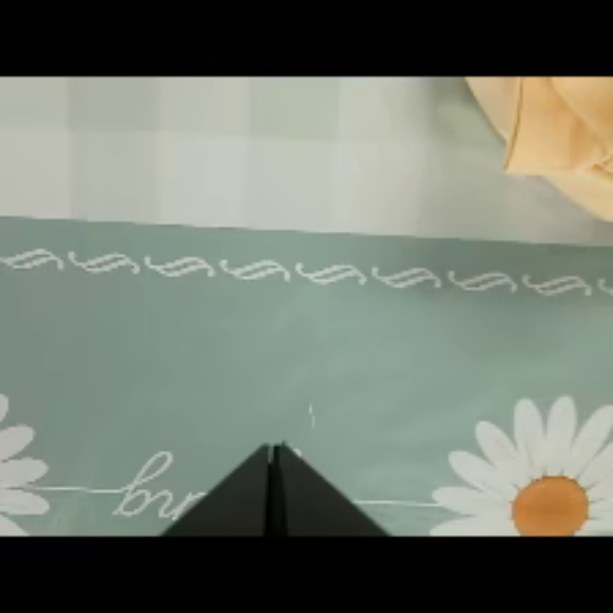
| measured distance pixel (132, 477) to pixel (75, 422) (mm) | 41 |
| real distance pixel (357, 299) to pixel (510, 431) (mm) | 102 |
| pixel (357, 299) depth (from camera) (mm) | 303 |
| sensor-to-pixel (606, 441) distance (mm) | 313 |
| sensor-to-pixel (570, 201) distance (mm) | 289 |
